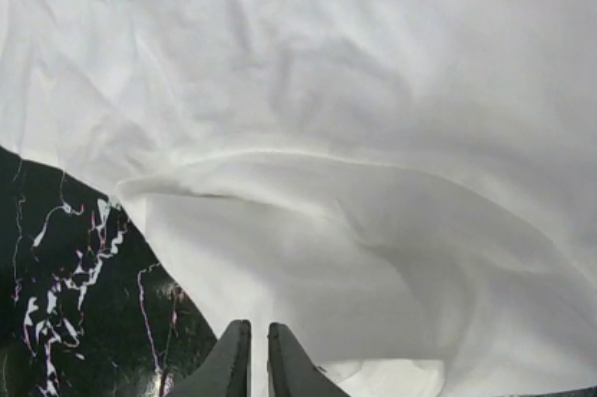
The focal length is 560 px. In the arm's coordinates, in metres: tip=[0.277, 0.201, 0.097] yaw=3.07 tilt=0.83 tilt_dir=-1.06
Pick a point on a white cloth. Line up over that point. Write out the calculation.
White cloth: pixel (406, 136)
Going straight down, the gripper lands at: (355, 281)
Offset right in the picture: about 0.012 m
Offset up in the picture: about 0.052 m
Picture right, in the arm's axes = (cos(yaw), sin(yaw)) = (cos(3.07), sin(3.07)) = (-0.997, 0.072)
Picture up, in the arm's axes = (-sin(yaw), cos(yaw)) = (-0.072, -0.997)
Move = offset right * picture right + offset up * picture up = 0.012 * (-0.997, 0.072) + 0.052 * (-0.072, -0.997) = (-0.016, -0.051) m
New position = tip + move = (0.277, 0.201) + (-0.016, -0.051) = (0.261, 0.150) m
Length of the move = sqrt((-0.016)^2 + (-0.051)^2) = 0.053 m
Lined up before the move (within 0.02 m)? 0.053 >= 0.02, so no
